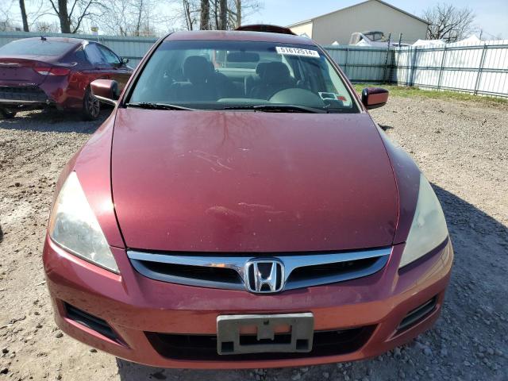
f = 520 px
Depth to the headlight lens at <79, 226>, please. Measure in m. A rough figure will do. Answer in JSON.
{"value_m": 2.2}

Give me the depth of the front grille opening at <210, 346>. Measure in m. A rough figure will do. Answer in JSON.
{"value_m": 2.1}

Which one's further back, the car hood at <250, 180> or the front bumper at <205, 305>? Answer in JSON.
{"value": "car hood"}

